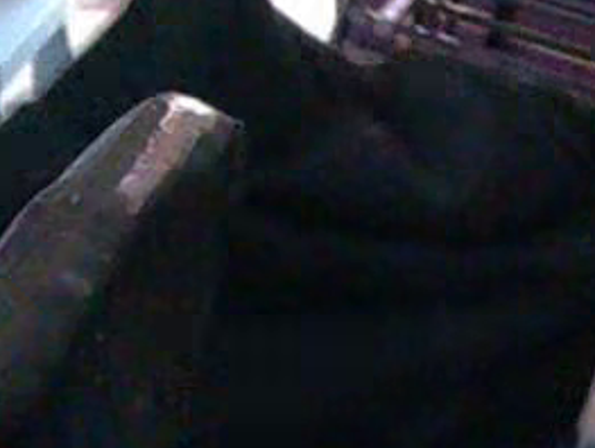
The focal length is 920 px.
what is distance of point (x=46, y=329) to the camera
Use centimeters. Roughly 6.6 cm.
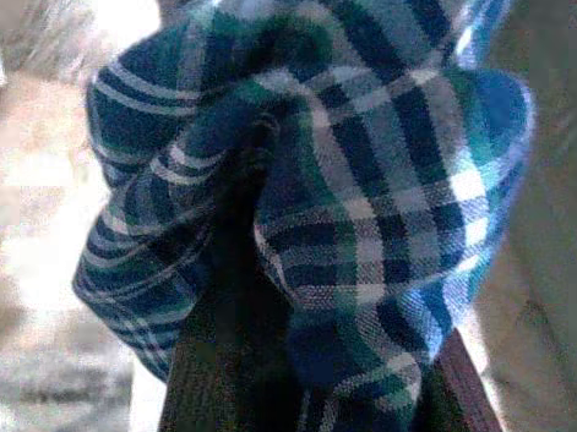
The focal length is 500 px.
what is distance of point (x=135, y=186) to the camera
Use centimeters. Roughly 7.2 cm.
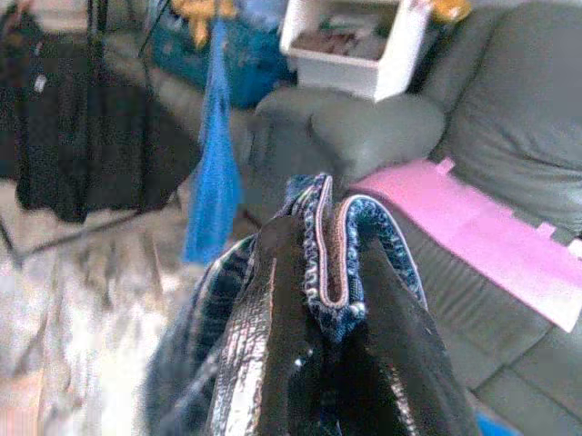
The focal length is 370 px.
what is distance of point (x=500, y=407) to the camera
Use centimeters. Roughly 92.4 cm.
